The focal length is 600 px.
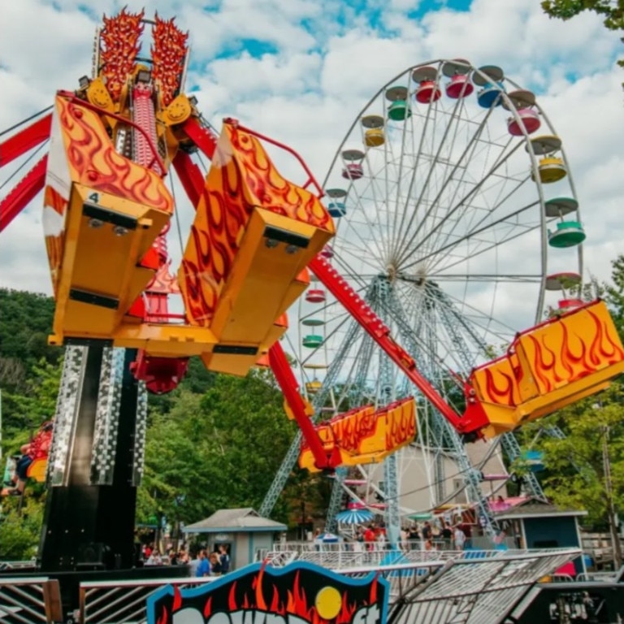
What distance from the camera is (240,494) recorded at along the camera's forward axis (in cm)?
3127

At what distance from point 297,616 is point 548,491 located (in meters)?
14.7

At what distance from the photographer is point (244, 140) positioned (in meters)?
3.85

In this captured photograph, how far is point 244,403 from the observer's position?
33.7 metres

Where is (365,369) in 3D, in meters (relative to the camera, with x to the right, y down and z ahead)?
(1.80, 1.94, 20.44)

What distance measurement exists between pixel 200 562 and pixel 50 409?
11844 mm

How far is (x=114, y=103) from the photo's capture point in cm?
721

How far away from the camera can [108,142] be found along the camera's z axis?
3.69 m

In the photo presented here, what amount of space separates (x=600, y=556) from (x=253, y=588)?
759 inches

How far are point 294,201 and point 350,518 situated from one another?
84.9 feet

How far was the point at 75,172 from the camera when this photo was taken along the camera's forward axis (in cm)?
334

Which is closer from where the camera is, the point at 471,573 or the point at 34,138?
the point at 471,573

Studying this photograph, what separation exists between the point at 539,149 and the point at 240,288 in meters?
15.6

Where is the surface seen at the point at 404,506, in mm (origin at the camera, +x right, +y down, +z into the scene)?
(5822, 12284, 38188)

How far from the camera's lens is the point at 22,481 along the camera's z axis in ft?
31.4

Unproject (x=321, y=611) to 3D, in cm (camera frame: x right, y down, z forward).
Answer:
(5, 170, 343)

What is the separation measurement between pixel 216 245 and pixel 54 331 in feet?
3.84

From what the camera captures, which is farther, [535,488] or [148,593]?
[535,488]

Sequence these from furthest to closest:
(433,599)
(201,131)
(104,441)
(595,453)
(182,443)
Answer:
(182,443)
(595,453)
(201,131)
(104,441)
(433,599)

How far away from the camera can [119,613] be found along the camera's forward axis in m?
3.46

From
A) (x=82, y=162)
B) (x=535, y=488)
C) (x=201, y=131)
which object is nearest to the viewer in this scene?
(x=82, y=162)

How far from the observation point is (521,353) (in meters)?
6.86

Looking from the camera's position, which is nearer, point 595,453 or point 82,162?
point 82,162
